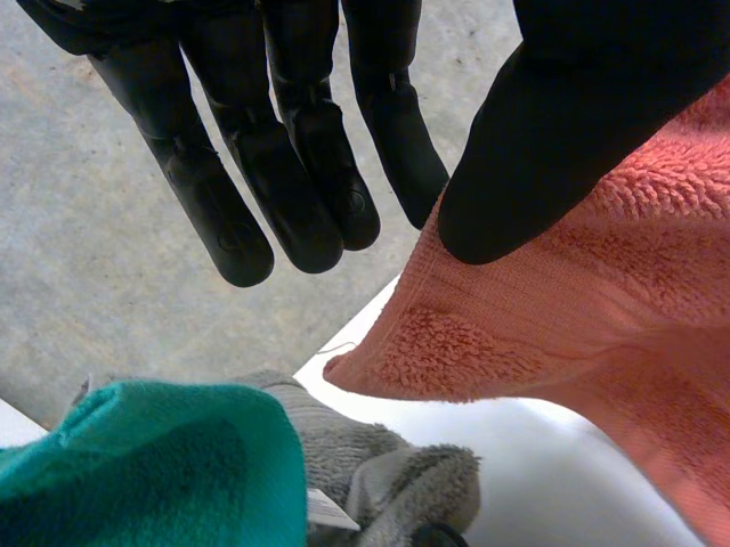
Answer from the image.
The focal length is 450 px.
Question: Calculate the distance from the surface at (510, 507) to the surface at (9, 334). [cm] Roughly is fine. Don't use digits.
Answer: Fifty-four centimetres.

Question: the depth at the surface at (37, 243)? [cm] Roughly is fine. Don't use digits.
Answer: Forty-eight centimetres.

Question: how far is it the surface at (566, 473) to the surface at (311, 505)
[cm] Roughly is fine. Don't use digits.
Answer: Fourteen centimetres.

Question: I need the actual distance from the surface at (208, 109) to the surface at (471, 473), not the on-screen one. [cm] Roughly is fine. Don't use digits.
Answer: Forty-seven centimetres.

Question: How much distance separates the camera from the surface at (9, 334)? [cm] Roughly is fine. Don't use digits.
Answer: Forty-nine centimetres.

Question: What distance is the surface at (311, 505) from the camera at? [cm] Roughly is fine. Don't use digits.
Answer: Seventeen centimetres.

